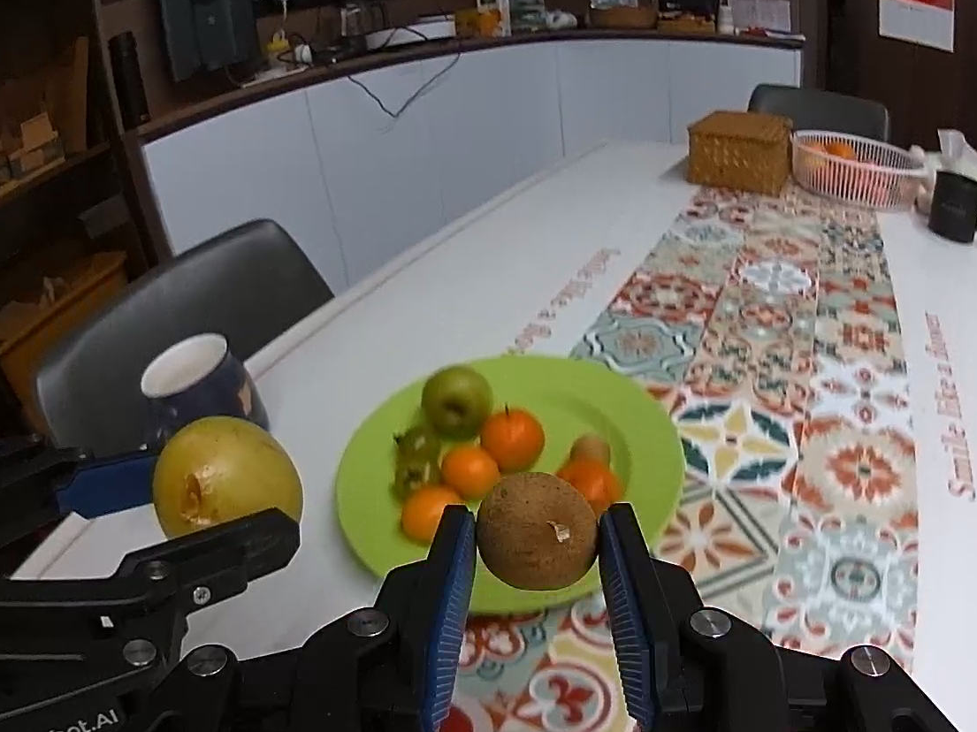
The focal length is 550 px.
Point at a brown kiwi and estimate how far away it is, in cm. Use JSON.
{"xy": [536, 531], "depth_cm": 11.5}
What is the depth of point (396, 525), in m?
0.31
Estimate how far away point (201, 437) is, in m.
0.13
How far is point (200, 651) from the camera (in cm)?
6.7
